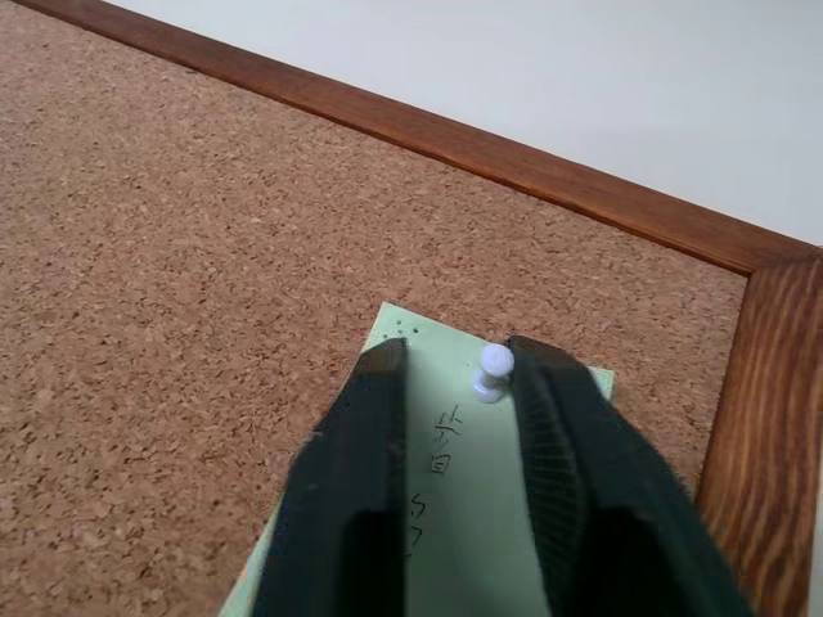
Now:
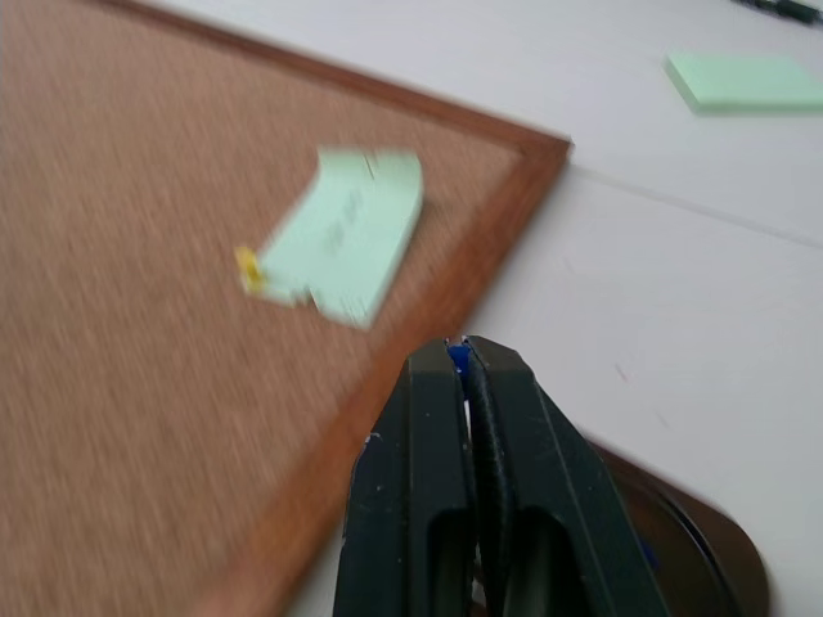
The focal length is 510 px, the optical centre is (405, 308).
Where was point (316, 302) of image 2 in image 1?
out of view
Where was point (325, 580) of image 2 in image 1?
out of view
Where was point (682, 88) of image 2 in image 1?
out of view
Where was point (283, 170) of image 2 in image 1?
[293, 319]
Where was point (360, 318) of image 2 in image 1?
out of view
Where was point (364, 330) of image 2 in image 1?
out of view
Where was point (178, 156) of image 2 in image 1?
[90, 281]
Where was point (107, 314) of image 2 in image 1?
out of view
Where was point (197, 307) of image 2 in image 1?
out of view
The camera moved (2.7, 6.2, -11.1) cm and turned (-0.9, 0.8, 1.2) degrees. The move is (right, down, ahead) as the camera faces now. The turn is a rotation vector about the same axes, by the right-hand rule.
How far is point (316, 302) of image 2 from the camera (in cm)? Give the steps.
In image 1: out of view, so can't triangulate
Depth by eye: about 17.9 cm
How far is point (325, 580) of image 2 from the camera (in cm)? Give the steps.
In image 1: out of view, so can't triangulate
Depth by eye: about 13.7 cm
